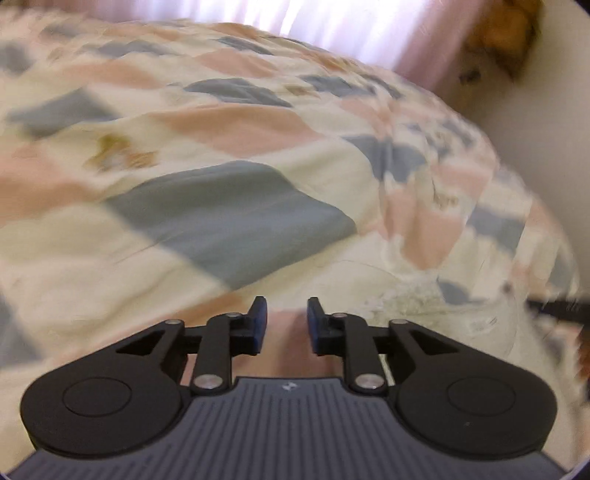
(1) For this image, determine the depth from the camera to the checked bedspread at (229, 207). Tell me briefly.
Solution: Looks like 224 mm.
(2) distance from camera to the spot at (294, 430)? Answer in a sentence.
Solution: The camera is 46 mm from the spot at (294, 430).
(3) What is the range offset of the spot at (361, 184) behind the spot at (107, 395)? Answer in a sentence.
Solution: The spot at (361, 184) sits 250 mm further back.
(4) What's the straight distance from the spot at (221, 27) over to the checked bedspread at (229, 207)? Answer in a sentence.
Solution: It's about 702 mm.
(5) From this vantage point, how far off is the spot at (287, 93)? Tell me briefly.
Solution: 427 mm, roughly.
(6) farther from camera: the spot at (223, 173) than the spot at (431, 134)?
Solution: No.
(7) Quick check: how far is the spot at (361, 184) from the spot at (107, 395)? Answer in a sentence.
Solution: It's about 295 mm.
